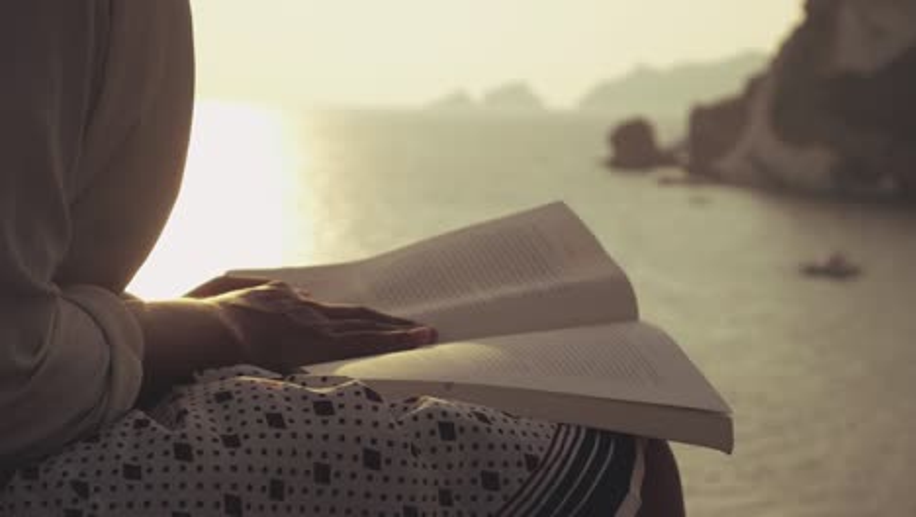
Input: What's the range from the camera to the open book located at (523, 329)? Roughly is fine.
Output: Approx. 102 centimetres.
